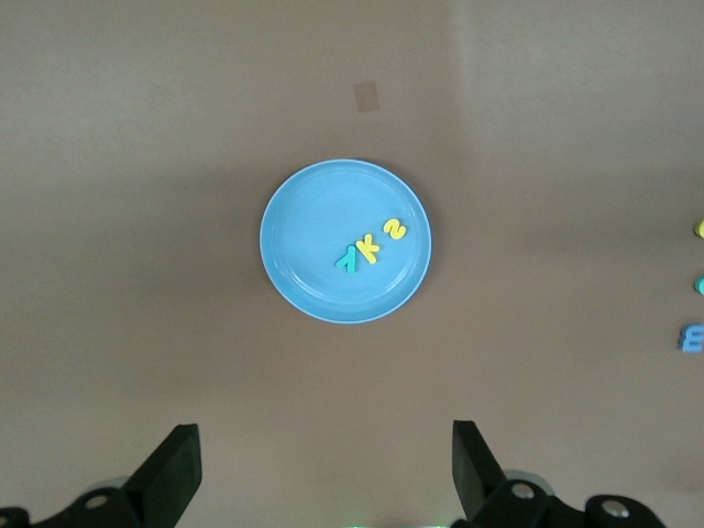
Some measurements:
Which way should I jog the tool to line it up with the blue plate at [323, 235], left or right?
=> Left
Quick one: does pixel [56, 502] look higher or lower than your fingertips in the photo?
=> Lower
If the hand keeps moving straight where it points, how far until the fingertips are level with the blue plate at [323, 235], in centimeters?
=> 34.8cm
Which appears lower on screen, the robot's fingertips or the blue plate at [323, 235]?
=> The robot's fingertips
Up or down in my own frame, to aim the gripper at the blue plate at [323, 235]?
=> Up
